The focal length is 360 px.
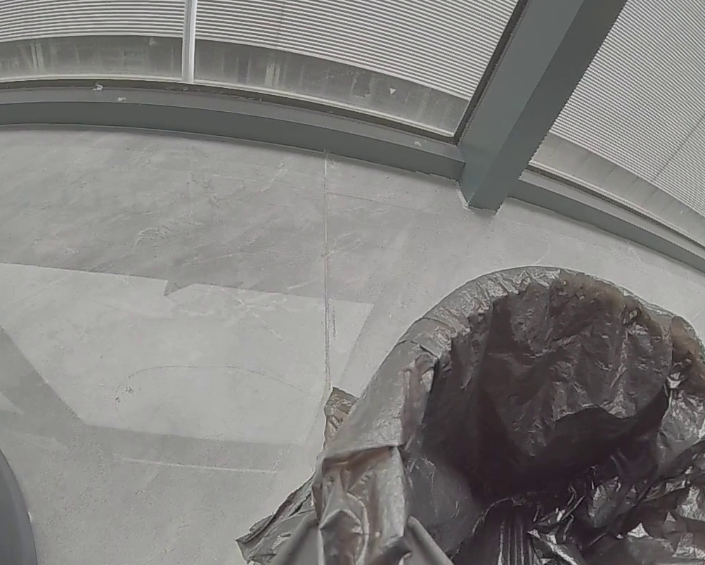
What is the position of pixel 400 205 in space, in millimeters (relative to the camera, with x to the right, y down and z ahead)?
(78, -127, 596)

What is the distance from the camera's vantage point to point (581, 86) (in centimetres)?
61.0

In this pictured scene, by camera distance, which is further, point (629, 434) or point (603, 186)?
point (603, 186)

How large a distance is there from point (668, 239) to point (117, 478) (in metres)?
1.281

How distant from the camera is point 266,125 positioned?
60.7cm

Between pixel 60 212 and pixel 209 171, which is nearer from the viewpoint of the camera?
pixel 60 212

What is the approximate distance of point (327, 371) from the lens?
14.19 inches

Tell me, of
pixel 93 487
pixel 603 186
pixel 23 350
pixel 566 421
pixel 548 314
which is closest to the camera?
pixel 548 314

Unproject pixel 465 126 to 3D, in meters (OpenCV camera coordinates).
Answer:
(0.223, -0.315, 0.688)

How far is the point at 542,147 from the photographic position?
73.1 centimetres

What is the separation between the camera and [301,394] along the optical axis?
0.336 m

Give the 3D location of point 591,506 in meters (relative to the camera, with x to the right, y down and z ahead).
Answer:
(0.133, 0.120, 0.154)

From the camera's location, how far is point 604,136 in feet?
2.277

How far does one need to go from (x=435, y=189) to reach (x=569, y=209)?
0.354 meters

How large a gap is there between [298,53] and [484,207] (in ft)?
1.425

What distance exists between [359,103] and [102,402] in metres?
0.637

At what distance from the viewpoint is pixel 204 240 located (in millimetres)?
434

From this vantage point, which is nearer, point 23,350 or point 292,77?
point 23,350

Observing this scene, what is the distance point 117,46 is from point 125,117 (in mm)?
137

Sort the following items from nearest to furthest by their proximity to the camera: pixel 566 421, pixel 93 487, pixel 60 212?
pixel 566 421, pixel 93 487, pixel 60 212

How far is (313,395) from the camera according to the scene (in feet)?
1.111

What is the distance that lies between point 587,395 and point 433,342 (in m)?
0.100

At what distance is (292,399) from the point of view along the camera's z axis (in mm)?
329
